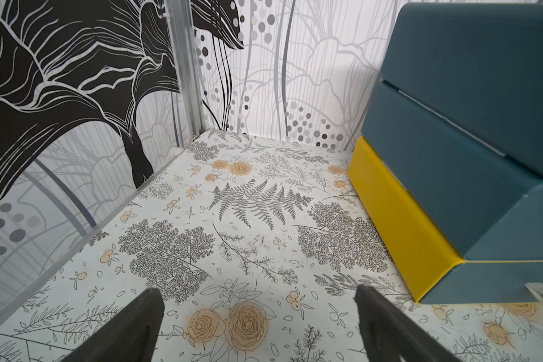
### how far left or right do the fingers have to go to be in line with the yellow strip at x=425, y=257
6 inches right

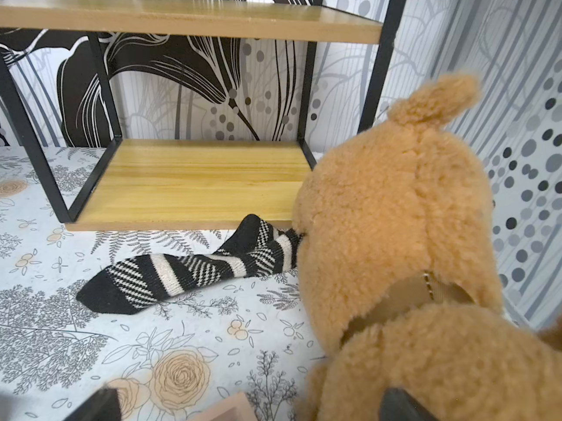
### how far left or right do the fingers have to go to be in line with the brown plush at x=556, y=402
4 inches right

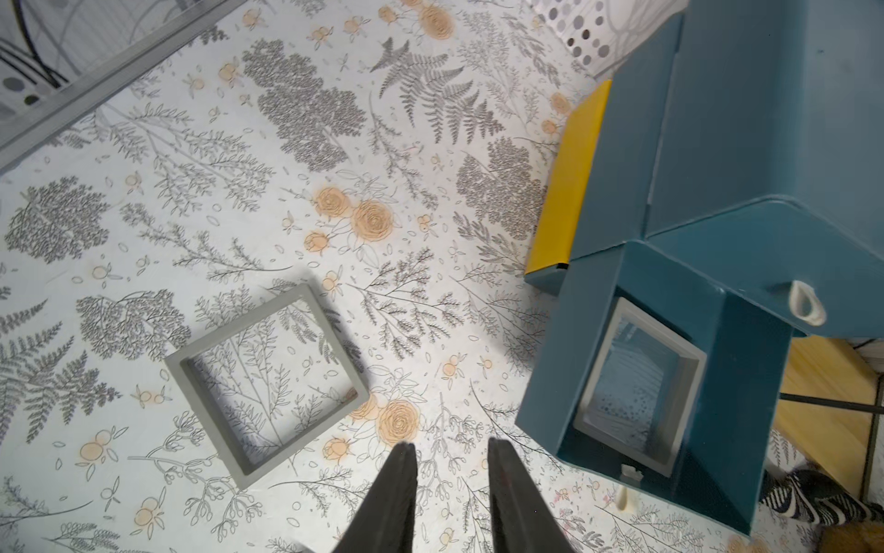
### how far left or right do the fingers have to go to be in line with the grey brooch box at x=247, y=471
6 inches left

